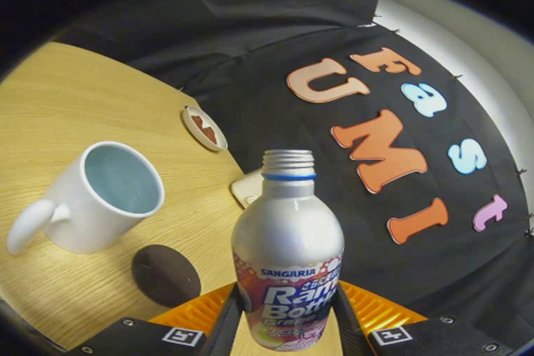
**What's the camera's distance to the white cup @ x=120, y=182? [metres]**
0.189 metres

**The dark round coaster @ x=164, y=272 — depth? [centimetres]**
24.6 centimetres

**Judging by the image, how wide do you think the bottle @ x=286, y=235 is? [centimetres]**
6.1 centimetres

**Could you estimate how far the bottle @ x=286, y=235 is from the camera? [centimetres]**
10.9 centimetres

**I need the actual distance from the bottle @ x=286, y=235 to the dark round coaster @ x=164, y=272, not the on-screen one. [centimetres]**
22.0 centimetres

